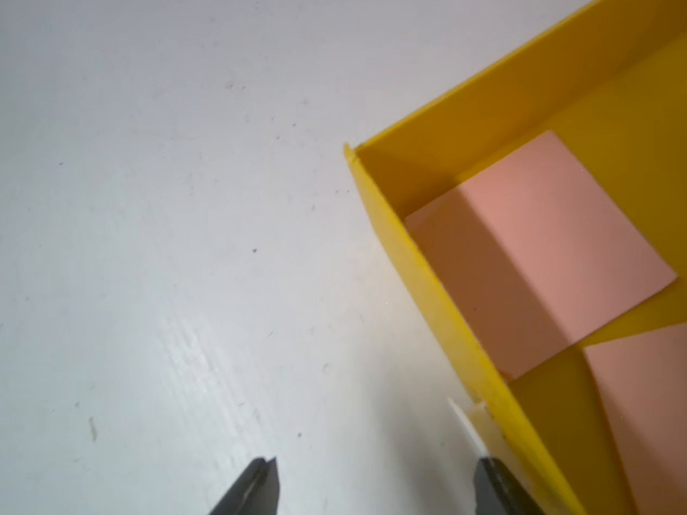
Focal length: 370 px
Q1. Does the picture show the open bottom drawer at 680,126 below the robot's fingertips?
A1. no

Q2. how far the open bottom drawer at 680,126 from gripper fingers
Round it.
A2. 0.19m

